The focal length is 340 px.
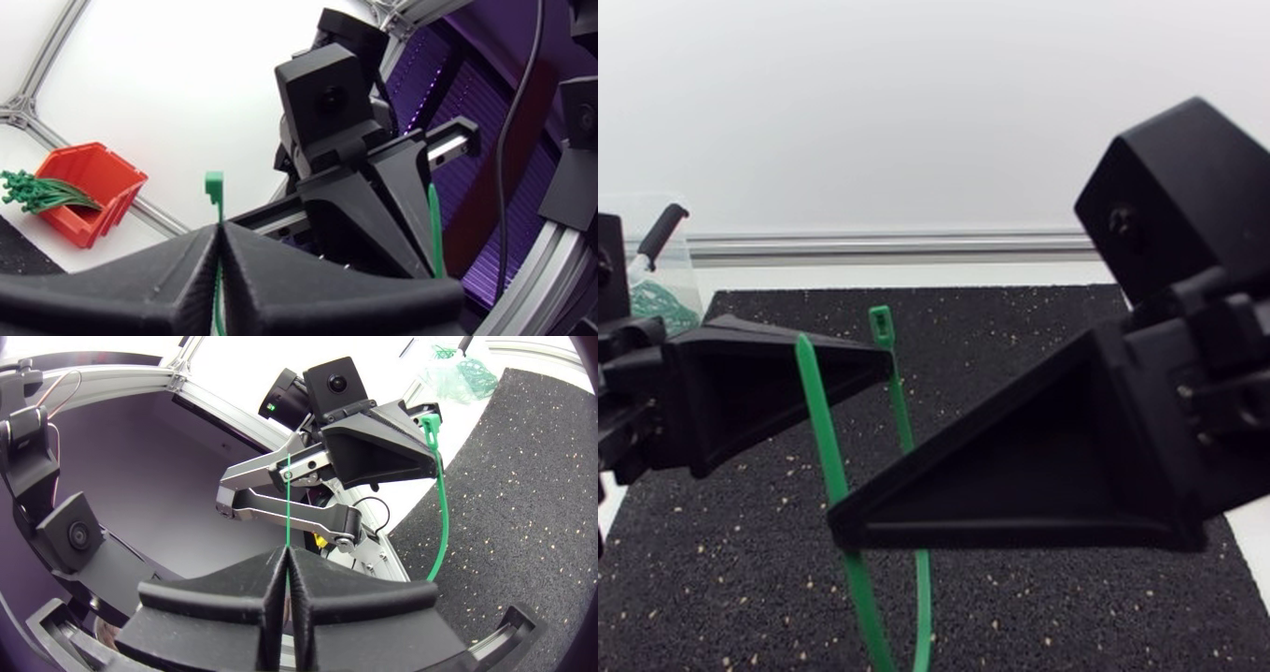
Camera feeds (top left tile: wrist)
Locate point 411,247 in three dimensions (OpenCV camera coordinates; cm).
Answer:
(4.9, 3.4, 13.9)

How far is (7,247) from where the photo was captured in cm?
34.2

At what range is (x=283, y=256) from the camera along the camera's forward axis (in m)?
0.073

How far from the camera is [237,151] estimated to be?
2.639ft

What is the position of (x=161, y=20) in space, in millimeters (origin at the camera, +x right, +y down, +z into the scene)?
(-323, -359, 726)

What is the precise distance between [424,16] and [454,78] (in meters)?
2.101

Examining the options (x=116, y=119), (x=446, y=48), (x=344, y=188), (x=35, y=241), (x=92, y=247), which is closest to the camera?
(x=344, y=188)

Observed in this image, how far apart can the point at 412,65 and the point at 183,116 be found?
229.6cm

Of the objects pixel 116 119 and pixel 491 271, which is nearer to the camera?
pixel 116 119

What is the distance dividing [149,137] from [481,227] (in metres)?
2.192

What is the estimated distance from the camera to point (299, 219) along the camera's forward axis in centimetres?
18.4

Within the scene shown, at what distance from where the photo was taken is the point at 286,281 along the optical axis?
0.055m

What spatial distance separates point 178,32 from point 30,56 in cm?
40.2

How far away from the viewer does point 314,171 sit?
190mm

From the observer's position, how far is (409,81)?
8.586 ft

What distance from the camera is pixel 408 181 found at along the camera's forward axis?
156 mm

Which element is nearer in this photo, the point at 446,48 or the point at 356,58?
the point at 356,58

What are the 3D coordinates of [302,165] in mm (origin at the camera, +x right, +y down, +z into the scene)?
(2, -1, 210)

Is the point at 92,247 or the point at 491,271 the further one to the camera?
the point at 491,271

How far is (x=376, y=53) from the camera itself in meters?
0.250

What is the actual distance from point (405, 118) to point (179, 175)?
2.231 meters

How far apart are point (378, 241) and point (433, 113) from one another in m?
2.637

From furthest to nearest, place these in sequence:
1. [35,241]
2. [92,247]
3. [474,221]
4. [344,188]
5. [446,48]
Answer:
[446,48]
[474,221]
[92,247]
[35,241]
[344,188]
